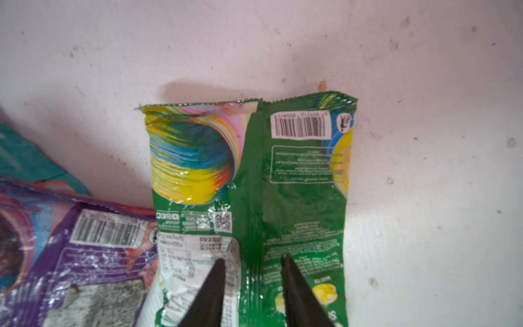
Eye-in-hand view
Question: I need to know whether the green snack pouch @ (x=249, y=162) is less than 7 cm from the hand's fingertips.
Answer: yep

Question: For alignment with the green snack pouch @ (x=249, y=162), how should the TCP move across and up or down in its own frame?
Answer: 0.1 cm right, then 4.5 cm up

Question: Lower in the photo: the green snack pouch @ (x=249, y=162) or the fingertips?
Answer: the fingertips

